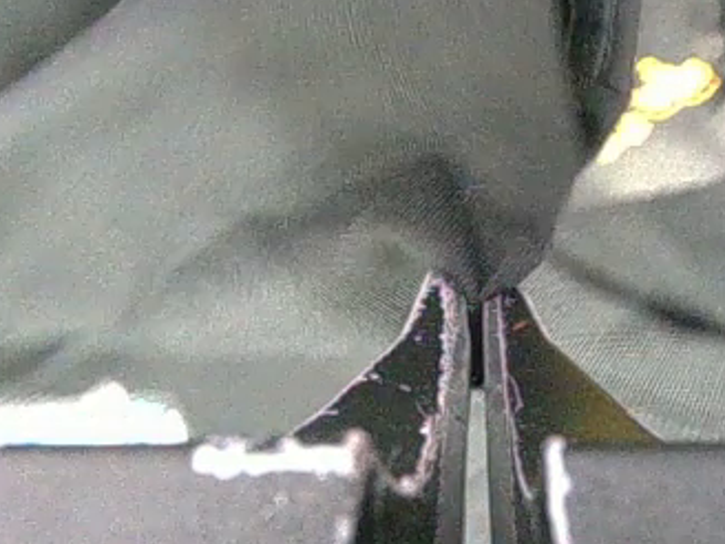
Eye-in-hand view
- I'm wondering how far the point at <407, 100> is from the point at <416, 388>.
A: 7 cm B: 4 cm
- A
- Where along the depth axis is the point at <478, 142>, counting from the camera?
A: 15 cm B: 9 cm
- A
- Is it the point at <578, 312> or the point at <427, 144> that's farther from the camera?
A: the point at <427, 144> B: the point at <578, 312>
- B
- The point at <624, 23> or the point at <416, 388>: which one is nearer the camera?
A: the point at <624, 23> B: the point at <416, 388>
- B
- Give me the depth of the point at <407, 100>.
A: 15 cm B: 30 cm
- A
